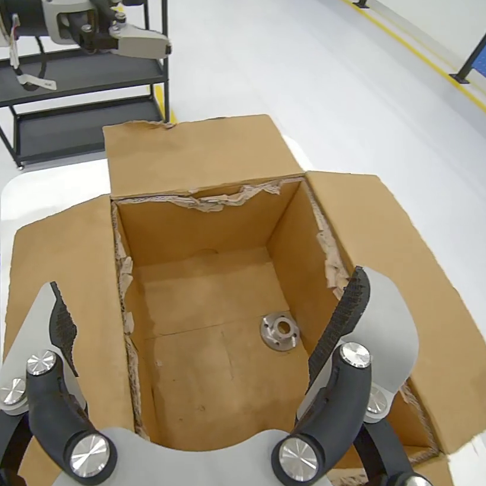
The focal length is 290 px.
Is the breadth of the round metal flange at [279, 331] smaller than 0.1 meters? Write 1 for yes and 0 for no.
1
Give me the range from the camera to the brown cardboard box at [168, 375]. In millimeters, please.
Looking through the camera, the brown cardboard box at [168, 375] is about 383 millimeters away.
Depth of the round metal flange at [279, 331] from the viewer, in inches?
In camera coordinates, the round metal flange at [279, 331] has a depth of 16.1 inches.
